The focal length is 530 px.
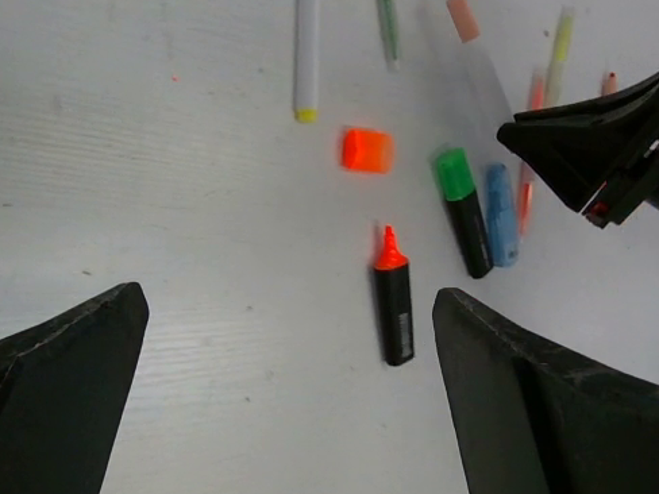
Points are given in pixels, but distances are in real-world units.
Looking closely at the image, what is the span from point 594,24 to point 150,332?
49.2cm

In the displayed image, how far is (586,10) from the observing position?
0.499m

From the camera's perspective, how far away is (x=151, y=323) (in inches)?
10.89

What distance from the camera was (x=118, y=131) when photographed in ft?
0.841

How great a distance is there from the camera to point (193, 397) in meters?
0.296

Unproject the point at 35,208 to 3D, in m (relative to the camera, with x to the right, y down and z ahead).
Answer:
(-0.136, -0.018, 0.238)

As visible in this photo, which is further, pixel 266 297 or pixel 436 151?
pixel 436 151

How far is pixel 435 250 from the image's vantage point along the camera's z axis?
40.5 centimetres

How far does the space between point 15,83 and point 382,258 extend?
23.6 centimetres

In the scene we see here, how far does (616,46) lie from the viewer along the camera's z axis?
0.539 metres

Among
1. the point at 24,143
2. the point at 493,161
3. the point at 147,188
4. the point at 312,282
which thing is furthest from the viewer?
the point at 493,161

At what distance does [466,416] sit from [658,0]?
0.645 m

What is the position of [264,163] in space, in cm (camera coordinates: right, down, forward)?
(-3.8, -4.9, 30.8)

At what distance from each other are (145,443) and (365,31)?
11.09 inches

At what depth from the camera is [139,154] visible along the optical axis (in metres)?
0.264

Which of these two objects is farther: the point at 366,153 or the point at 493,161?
the point at 493,161

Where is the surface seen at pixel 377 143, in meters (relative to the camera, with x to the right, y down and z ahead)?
(0.031, -0.067, 0.344)

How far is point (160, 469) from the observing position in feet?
0.942

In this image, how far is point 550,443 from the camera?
81mm

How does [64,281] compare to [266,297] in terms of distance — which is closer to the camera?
[64,281]

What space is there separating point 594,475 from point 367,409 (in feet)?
1.054

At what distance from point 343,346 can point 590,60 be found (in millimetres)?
377

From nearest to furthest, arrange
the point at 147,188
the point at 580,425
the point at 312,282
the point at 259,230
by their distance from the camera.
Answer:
the point at 580,425 → the point at 147,188 → the point at 259,230 → the point at 312,282
